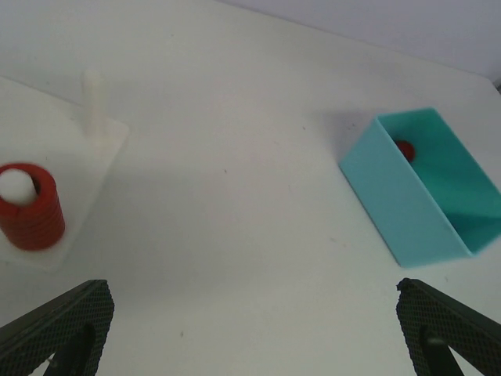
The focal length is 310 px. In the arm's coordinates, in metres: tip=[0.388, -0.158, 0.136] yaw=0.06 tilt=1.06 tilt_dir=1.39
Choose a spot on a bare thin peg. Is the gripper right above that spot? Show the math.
Bare thin peg: at (93, 109)
Going straight down, the gripper lands at: (175, 344)
Error right in the image ≈ -0.083 m
Error up in the image ≈ 0.146 m
Image right, in the arm's axes = (cos(yaw), sin(yaw)) = (cos(0.06), sin(0.06)) = (0.998, 0.060)
Image up, in the arm's axes = (-sin(yaw), cos(yaw)) = (-0.060, 0.998)
Move = error right × image right + error up × image up = -0.083 × (0.998, 0.060) + 0.146 × (-0.060, 0.998) = (-0.092, 0.141) m
Target = tip + move = (0.388, -0.158) + (-0.092, 0.141) = (0.296, -0.017) m
Length of the move = √((-0.092)² + 0.141²) = 0.168 m
Lined up (within 0.02 m)? 0.168 ≥ 0.02, so no
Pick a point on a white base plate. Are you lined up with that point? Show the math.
White base plate: at (86, 168)
Going straight down, the gripper lands at: (175, 344)
Error right in the image ≈ -0.080 m
Error up in the image ≈ 0.110 m
Image right, in the arm's axes = (cos(yaw), sin(yaw)) = (cos(0.06), sin(0.06)) = (0.998, 0.060)
Image up, in the arm's axes = (-sin(yaw), cos(yaw)) = (-0.060, 0.998)
Move = error right × image right + error up × image up = -0.080 × (0.998, 0.060) + 0.110 × (-0.060, 0.998) = (-0.086, 0.105) m
Target = tip + move = (0.388, -0.158) + (-0.086, 0.105) = (0.302, -0.053) m
Length of the move = √((-0.086)² + 0.105²) = 0.136 m
Lined up (within 0.02 m)? 0.136 ≥ 0.02, so no
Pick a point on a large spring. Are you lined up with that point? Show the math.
Large spring: at (30, 204)
Going straight down, the gripper lands at: (175, 344)
Error right in the image ≈ -0.086 m
Error up in the image ≈ 0.050 m
Image right, in the arm's axes = (cos(yaw), sin(yaw)) = (cos(0.06), sin(0.06)) = (0.998, 0.060)
Image up, in the arm's axes = (-sin(yaw), cos(yaw)) = (-0.060, 0.998)
Move = error right × image right + error up × image up = -0.086 × (0.998, 0.060) + 0.050 × (-0.060, 0.998) = (-0.089, 0.045) m
Target = tip + move = (0.388, -0.158) + (-0.089, 0.045) = (0.299, -0.113) m
Length of the move = √((-0.089)² + 0.045²) = 0.100 m
Lined up (within 0.02 m)? 0.100 ≥ 0.02, so no
